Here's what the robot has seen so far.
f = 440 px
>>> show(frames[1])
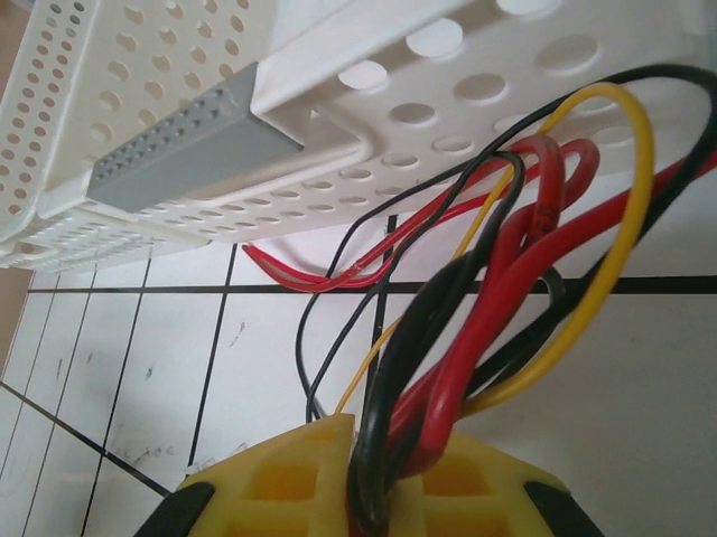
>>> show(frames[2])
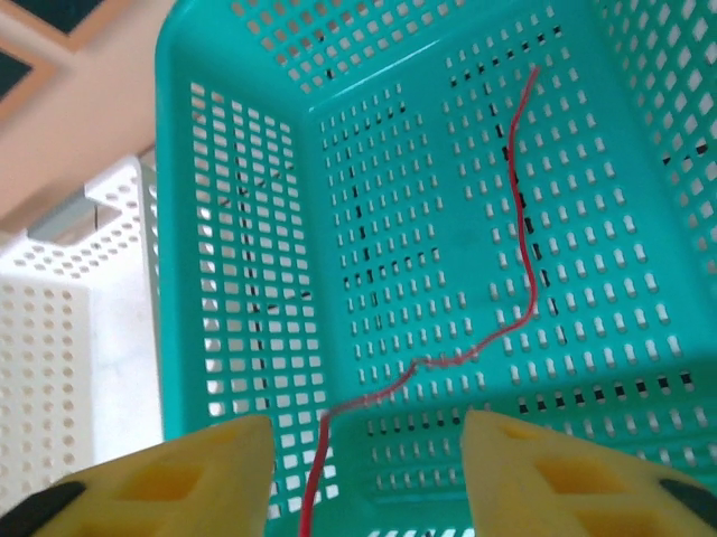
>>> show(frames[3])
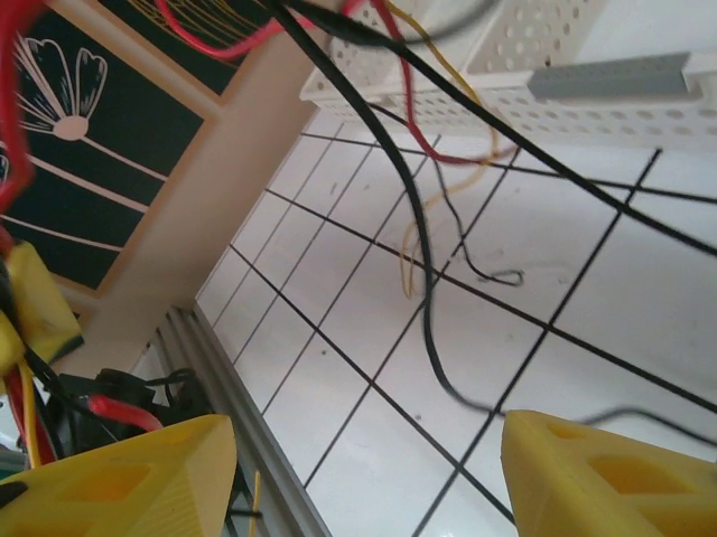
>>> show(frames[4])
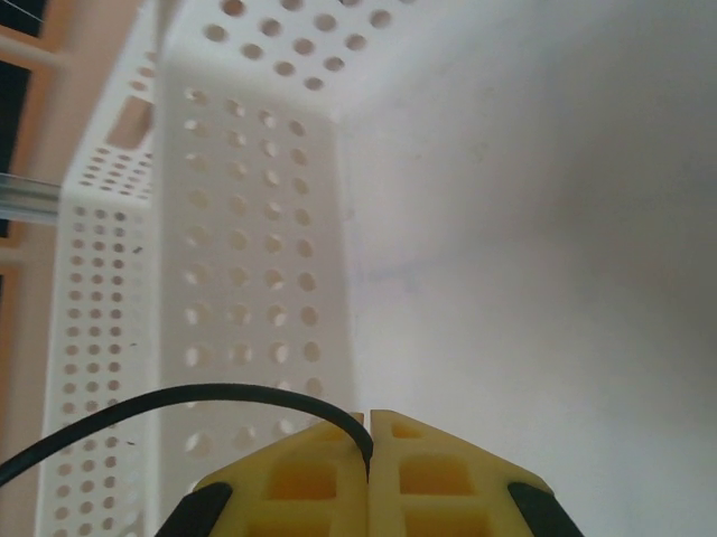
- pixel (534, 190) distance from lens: 13.5cm
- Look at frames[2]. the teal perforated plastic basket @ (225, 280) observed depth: 24.1cm
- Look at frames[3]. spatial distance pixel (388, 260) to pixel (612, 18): 25.6cm
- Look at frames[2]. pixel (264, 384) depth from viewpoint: 24.2cm
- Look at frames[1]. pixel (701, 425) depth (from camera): 8.9cm
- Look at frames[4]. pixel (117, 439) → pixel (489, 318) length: 33.9cm
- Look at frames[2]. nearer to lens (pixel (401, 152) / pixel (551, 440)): Pixel (551, 440)
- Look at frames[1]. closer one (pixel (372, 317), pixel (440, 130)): Pixel (440, 130)
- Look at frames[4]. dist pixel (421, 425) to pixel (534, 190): 8.7cm
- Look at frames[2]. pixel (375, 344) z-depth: 27.3cm
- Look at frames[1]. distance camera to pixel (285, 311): 18.5cm
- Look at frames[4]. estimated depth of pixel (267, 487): 6.5cm
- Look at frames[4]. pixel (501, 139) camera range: 14.6cm
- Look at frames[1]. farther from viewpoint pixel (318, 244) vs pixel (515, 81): Pixel (318, 244)
